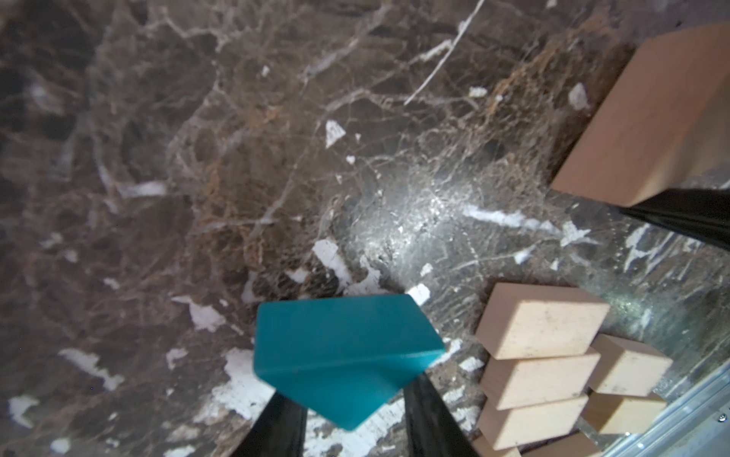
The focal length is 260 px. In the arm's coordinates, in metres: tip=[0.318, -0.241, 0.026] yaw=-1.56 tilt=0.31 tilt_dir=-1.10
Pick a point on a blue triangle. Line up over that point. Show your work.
Blue triangle: at (343, 347)
Going straight down, the gripper lands at: (357, 373)
Offset right in the image ≈ -0.008 m
Offset up in the image ≈ 0.025 m
Image right, in the arm's axes = (cos(yaw), sin(yaw)) = (cos(-1.56), sin(-1.56)) = (0.011, -1.000)
Image up, in the arm's axes = (-sin(yaw), cos(yaw)) = (1.000, 0.011)
Move = offset right × image right + offset up × image up = -0.008 × (0.011, -1.000) + 0.025 × (1.000, 0.011) = (0.025, 0.008) m
Target = tip + move = (0.318, -0.241) + (0.025, 0.008) = (0.343, -0.233) m
Distance to move = √(0.025² + 0.008²) = 0.026 m
Already lined up (within 0.02 m)? 0.026 ≥ 0.02, so no
